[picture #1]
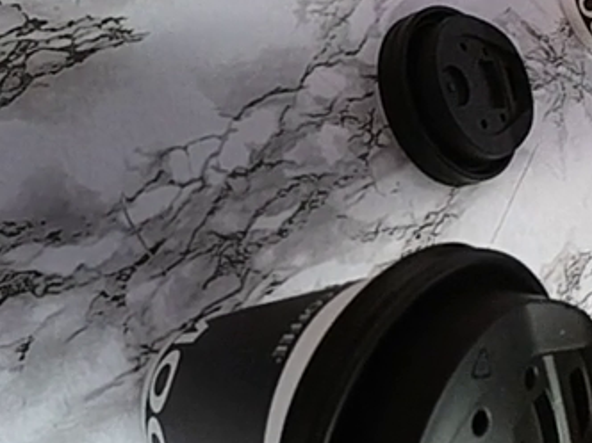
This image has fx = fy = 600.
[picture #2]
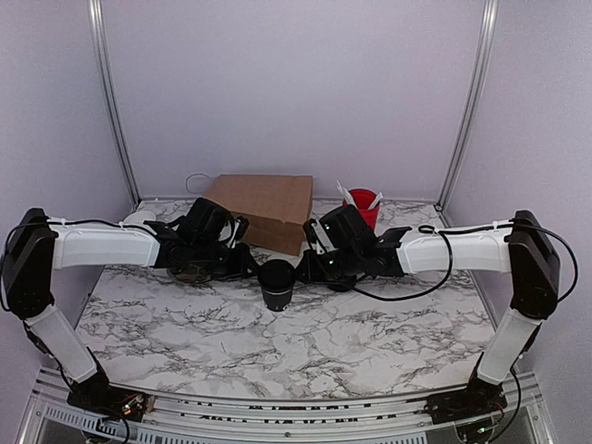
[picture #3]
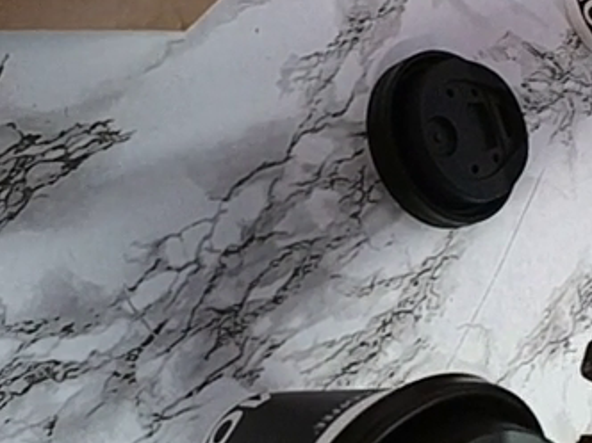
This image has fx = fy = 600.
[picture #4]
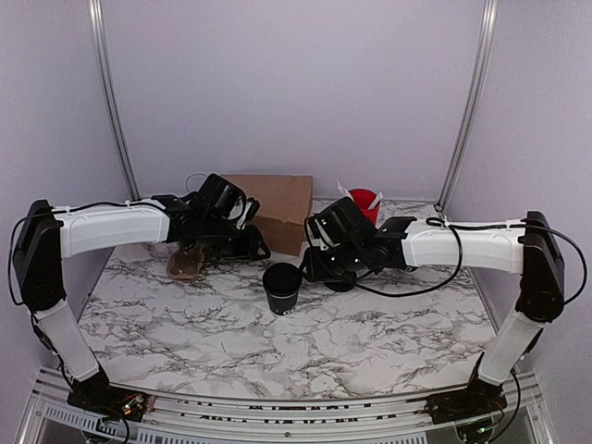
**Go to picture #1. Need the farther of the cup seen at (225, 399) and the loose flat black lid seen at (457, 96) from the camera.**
Probably the loose flat black lid.

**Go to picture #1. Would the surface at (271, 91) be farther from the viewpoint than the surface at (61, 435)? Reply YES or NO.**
YES.

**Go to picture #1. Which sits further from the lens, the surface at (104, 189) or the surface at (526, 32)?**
I think the surface at (526, 32).

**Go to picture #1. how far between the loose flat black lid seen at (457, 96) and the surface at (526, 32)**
I get 5.1 in.

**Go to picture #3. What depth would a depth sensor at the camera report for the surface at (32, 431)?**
Roughly 7.6 in.

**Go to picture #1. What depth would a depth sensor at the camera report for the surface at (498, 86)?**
It's 11.0 in away.

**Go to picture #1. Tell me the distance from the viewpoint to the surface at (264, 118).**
It's roughly 9.0 in from the lens.

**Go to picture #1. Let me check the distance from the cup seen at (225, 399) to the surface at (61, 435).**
roughly 3.1 in

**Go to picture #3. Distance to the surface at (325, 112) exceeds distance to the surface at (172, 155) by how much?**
Close to 1.5 in.

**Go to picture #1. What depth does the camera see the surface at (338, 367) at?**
Around 3.9 in.

